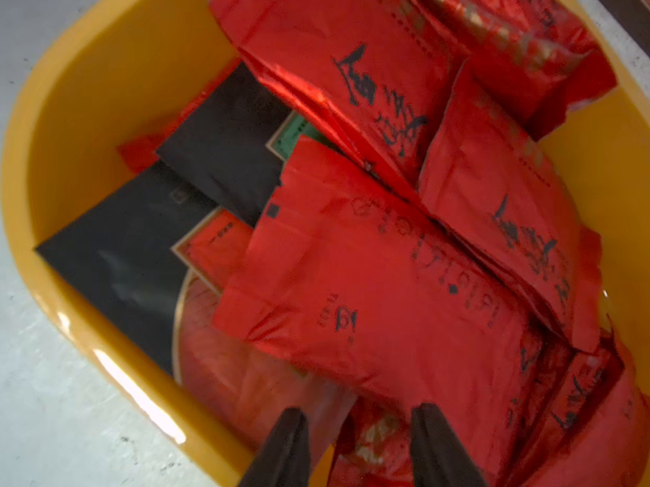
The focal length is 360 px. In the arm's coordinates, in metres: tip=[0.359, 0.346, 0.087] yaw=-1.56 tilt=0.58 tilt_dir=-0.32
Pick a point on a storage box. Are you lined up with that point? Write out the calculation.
Storage box: pixel (74, 75)
Going straight down, the gripper lands at: (350, 402)
Offset right in the picture ≈ -0.072 m
Offset up in the picture ≈ 0.082 m
Picture right, in the arm's axes = (cos(yaw), sin(yaw)) = (cos(-1.56), sin(-1.56)) = (0.011, -1.000)
Picture up, in the arm's axes = (-sin(yaw), cos(yaw)) = (1.000, 0.011)
Move = offset right × picture right + offset up × picture up = -0.072 × (0.011, -1.000) + 0.082 × (1.000, 0.011) = (0.081, 0.073) m
Target = tip + move = (0.359, 0.346) + (0.081, 0.073) = (0.440, 0.419) m
Length of the move = √(0.081² + 0.073²) = 0.109 m
Lined up (within 0.02 m)? 0.109 ≥ 0.02, so no
